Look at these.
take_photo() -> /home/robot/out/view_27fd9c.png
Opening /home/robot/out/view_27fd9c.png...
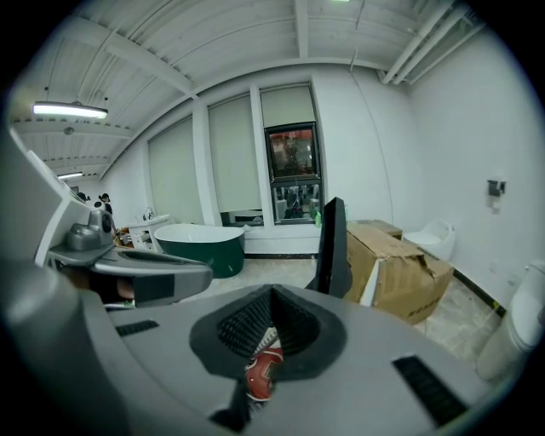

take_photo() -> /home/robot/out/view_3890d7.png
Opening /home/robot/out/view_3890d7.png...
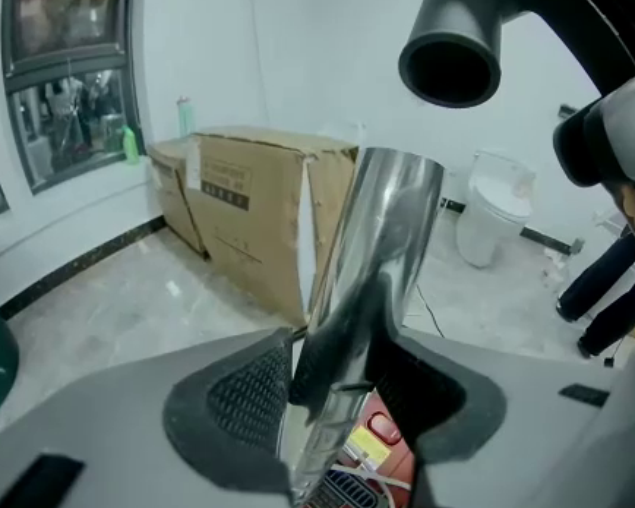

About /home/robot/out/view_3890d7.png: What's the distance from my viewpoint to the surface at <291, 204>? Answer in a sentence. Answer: From the lens, the surface at <291, 204> is about 0.52 meters away.
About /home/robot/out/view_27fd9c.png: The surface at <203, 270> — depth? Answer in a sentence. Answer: The range from the camera to the surface at <203, 270> is 0.10 meters.
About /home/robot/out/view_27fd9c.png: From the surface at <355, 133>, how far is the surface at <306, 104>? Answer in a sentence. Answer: The distance of the surface at <355, 133> from the surface at <306, 104> is about 0.80 meters.
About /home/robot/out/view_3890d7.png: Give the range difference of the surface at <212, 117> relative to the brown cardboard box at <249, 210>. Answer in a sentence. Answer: The depth of the surface at <212, 117> exceeds that of the brown cardboard box at <249, 210> by 0.61 meters.
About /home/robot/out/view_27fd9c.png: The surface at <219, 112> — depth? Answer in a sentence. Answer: The camera sees the surface at <219, 112> at a depth of 1.60 meters.
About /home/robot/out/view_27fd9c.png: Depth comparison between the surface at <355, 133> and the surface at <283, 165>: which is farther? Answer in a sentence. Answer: Comparing the surface at <283, 165> and the surface at <355, 133>, the more distant object is the surface at <283, 165>.
